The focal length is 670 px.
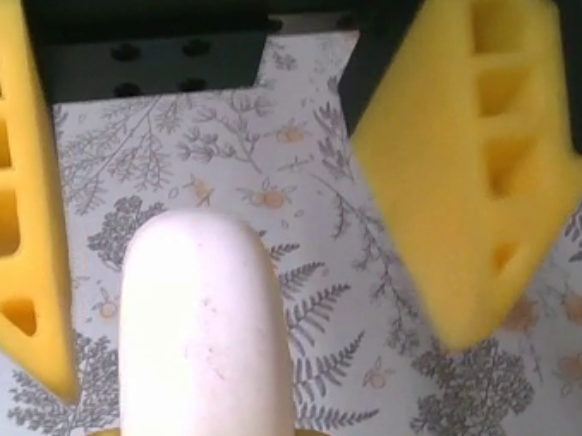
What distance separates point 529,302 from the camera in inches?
15.41

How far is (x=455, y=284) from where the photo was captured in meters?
0.121

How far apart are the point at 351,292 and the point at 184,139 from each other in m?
0.148

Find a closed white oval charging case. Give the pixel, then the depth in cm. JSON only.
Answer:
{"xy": [206, 373], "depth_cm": 7.3}

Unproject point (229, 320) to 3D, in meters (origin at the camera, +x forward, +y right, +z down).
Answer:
(0.077, -0.007, 0.012)

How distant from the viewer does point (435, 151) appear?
0.411ft

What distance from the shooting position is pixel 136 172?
1.352ft

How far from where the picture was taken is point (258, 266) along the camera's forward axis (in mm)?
85

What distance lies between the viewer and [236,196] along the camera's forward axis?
41.0 cm

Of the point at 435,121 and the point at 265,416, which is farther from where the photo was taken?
the point at 435,121

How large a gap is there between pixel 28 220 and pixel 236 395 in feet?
0.143

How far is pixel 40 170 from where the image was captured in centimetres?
9.6

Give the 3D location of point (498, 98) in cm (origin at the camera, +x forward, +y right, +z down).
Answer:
(12.3, 3.6, -2.1)

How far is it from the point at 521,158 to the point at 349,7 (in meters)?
0.058

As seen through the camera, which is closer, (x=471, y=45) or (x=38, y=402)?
(x=471, y=45)

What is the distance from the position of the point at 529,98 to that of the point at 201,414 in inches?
3.18

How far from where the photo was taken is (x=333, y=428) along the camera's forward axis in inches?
12.97

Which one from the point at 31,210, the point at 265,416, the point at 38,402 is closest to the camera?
the point at 265,416
